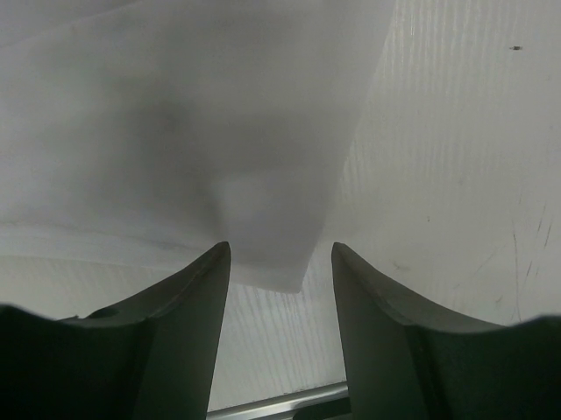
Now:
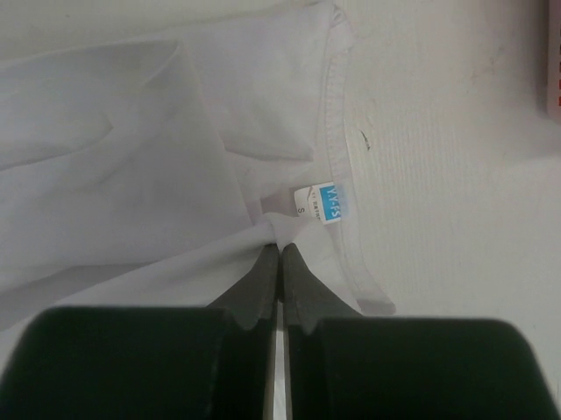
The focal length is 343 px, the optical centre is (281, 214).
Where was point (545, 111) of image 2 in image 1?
out of view
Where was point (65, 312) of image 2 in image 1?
on the gripper
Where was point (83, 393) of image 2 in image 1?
on the gripper
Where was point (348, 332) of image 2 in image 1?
on the gripper
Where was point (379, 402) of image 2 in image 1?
on the gripper
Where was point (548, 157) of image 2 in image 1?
out of view
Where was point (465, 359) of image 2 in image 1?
on the gripper
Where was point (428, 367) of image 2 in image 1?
on the gripper
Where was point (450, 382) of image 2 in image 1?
on the gripper
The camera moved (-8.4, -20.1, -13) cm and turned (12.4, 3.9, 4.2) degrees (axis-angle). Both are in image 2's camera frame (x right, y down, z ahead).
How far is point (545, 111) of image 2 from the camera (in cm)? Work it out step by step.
Same point in image 1: out of view, so can't triangulate
Depth by eye ≈ 23.9 cm
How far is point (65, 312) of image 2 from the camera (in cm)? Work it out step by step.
Same point in image 1: it moves with the camera, so can't triangulate
Depth by eye ≈ 3.3 cm
